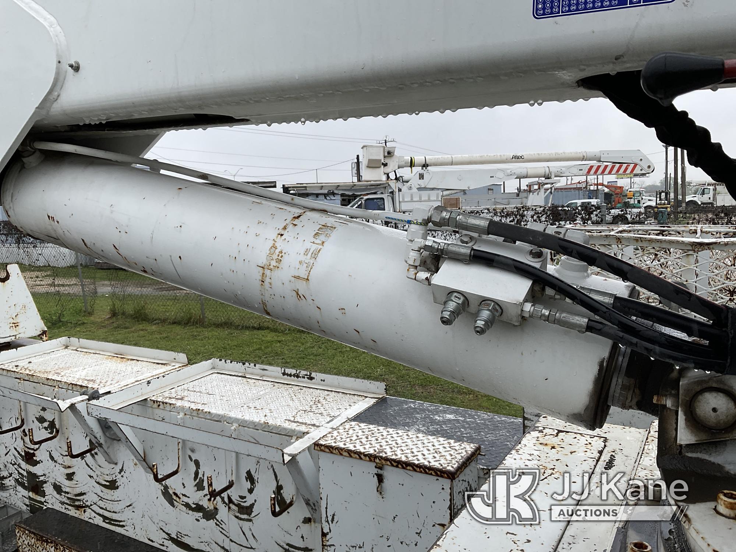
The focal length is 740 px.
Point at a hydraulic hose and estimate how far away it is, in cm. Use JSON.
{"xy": [614, 317], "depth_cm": 105.8}
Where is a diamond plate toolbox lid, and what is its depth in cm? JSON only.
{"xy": [240, 405], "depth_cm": 163.0}
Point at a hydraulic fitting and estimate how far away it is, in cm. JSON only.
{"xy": [555, 316], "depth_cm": 107.4}
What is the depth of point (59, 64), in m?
1.198
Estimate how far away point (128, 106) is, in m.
1.182
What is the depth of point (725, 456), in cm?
106.6
